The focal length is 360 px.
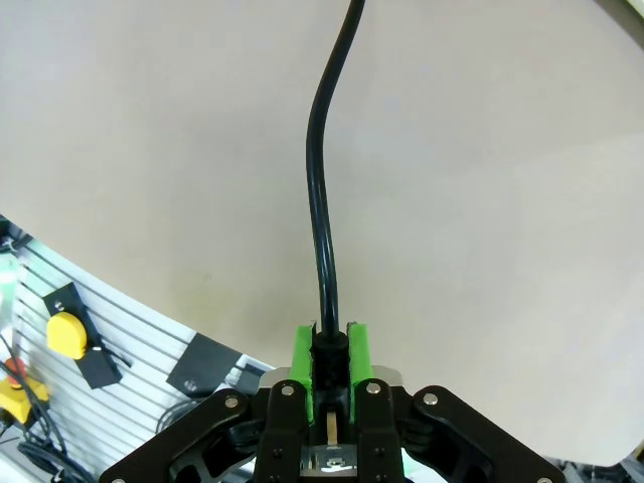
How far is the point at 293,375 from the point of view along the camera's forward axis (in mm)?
109

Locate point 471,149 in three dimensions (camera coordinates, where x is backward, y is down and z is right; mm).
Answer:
(-230, -69, 102)

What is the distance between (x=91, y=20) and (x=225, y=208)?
194mm

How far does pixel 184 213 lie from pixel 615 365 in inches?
16.94

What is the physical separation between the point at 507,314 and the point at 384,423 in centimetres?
21.7

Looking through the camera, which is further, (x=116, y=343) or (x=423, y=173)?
(x=116, y=343)

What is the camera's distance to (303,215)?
23.9cm

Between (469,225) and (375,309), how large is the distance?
0.293 feet

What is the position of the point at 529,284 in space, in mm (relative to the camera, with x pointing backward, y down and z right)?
(-253, 27, 163)

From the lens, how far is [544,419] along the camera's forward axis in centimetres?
28.8

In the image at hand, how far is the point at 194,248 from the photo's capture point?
0.798ft

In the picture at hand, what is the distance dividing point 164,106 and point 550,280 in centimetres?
31.9

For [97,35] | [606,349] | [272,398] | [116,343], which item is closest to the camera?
[272,398]

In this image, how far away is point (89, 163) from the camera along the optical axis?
0.747 ft

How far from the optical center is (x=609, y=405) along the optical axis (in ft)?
0.955

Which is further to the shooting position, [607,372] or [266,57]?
[607,372]

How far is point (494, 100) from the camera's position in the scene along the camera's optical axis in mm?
221

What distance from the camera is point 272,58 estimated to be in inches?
8.46

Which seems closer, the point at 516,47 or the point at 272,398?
the point at 272,398

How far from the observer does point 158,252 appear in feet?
0.799

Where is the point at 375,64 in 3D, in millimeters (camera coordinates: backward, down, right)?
(-216, -121, 35)

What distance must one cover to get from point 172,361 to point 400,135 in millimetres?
380

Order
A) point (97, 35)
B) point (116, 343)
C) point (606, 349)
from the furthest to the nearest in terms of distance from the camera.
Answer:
1. point (116, 343)
2. point (606, 349)
3. point (97, 35)
